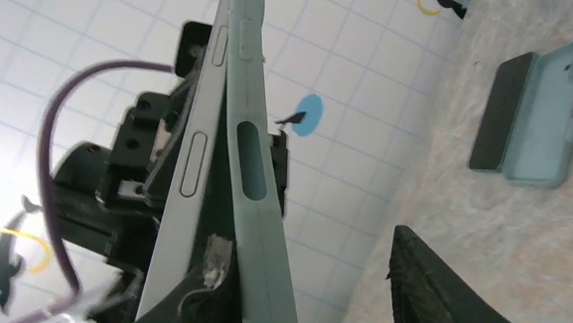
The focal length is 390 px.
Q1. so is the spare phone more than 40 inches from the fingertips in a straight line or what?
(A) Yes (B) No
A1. (B)

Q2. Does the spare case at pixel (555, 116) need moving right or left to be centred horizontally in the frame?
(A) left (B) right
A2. (A)

